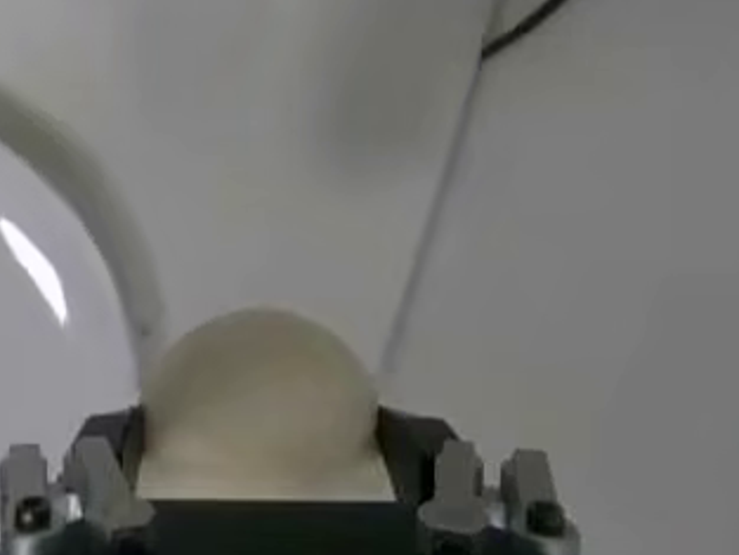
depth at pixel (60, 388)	16.6 in
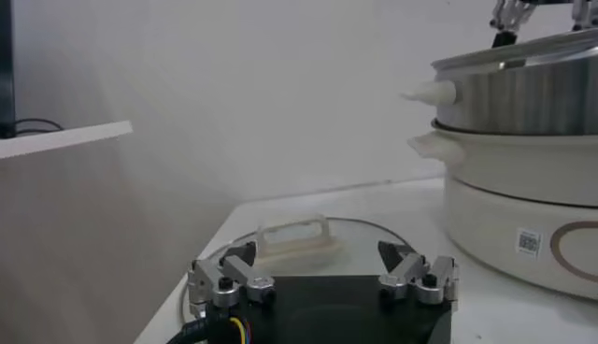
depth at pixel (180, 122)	25.2 in
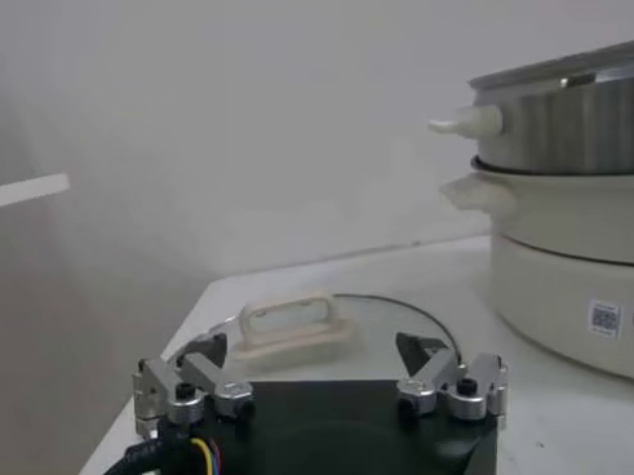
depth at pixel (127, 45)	23.1 in
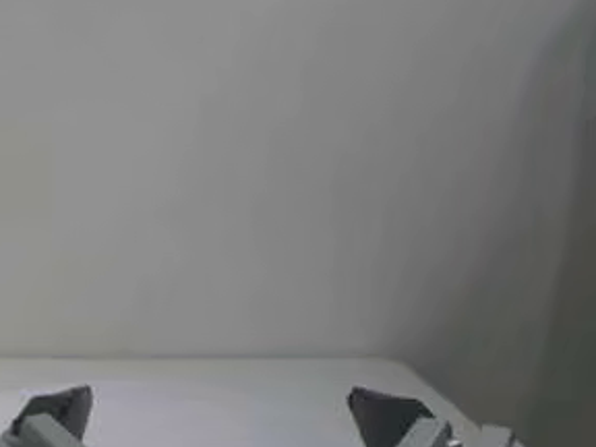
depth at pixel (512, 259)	29.3 in
